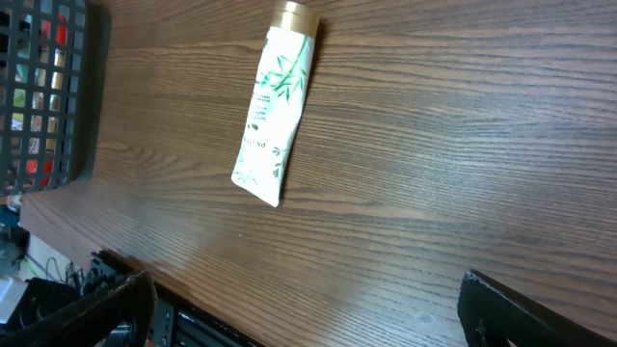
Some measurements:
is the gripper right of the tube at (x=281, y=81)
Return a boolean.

true

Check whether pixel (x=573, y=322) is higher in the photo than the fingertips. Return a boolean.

false

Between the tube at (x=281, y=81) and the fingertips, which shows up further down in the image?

the fingertips

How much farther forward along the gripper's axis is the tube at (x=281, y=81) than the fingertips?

10.2 inches

